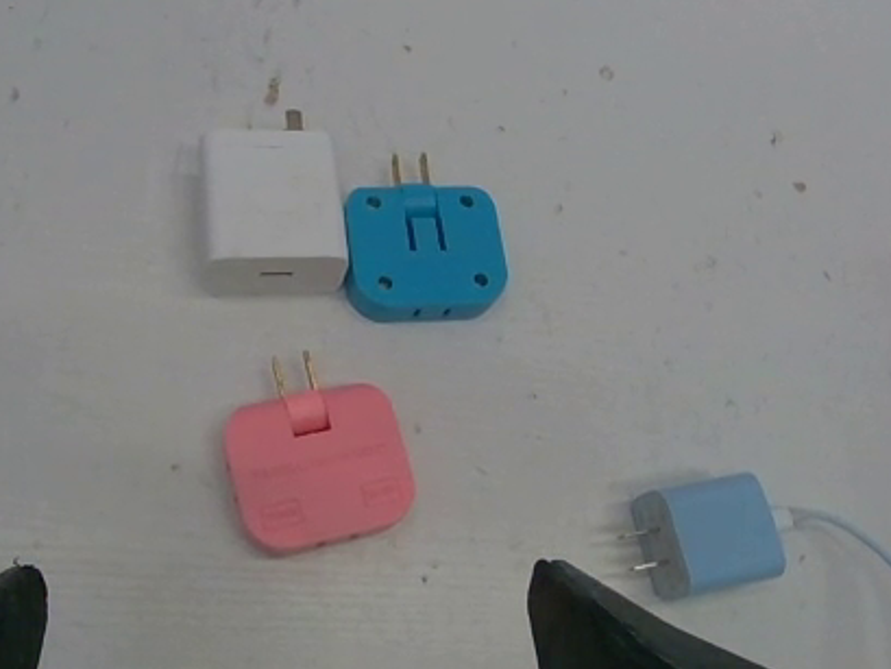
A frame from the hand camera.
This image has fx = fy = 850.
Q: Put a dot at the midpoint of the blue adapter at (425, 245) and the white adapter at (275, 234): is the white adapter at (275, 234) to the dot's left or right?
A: left
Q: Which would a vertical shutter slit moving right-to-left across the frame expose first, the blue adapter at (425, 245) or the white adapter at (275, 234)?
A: the blue adapter
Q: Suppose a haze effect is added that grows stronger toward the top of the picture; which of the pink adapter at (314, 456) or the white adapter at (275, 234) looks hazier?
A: the white adapter
